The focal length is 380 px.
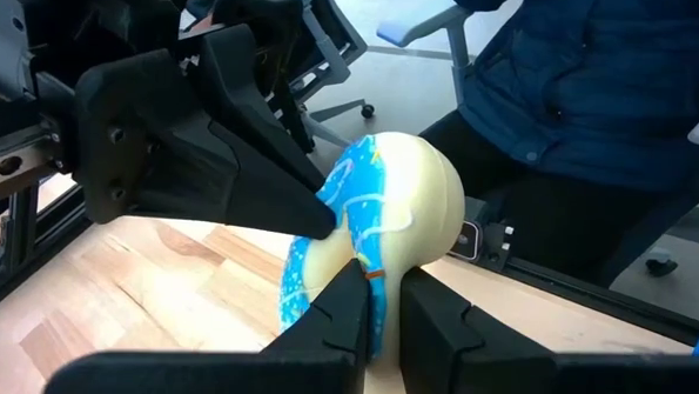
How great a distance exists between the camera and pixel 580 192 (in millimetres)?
624

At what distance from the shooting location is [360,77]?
7.172 ft

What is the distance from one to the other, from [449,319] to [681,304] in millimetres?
1317

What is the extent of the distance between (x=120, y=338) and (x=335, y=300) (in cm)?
36.3

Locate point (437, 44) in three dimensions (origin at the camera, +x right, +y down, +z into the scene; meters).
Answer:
(0.513, -0.890, 2.237)

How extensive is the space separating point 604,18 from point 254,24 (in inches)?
23.03

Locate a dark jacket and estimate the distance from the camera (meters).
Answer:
[577,95], 0.602 meters

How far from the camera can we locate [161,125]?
110 mm

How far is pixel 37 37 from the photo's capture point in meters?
0.102

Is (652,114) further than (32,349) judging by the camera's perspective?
Yes

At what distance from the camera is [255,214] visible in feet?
0.409

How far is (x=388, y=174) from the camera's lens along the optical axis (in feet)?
0.348

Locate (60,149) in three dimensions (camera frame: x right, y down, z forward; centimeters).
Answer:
(-8.3, -1.3, 10.7)

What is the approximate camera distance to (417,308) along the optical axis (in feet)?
0.254

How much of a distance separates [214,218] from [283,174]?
0.029 metres

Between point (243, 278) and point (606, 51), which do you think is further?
point (606, 51)

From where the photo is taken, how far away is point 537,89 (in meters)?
0.642

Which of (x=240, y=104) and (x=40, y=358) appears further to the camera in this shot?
(x=40, y=358)
